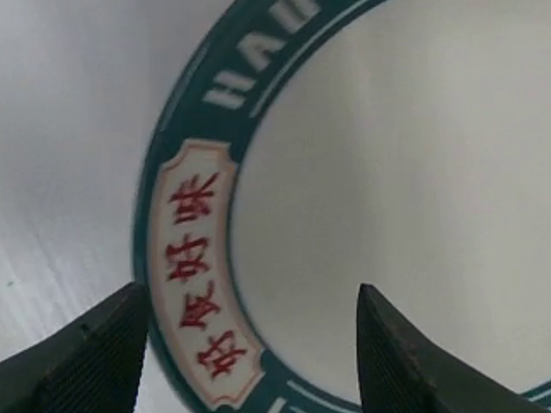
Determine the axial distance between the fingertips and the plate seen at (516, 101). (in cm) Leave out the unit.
6.8

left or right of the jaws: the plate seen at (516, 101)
right

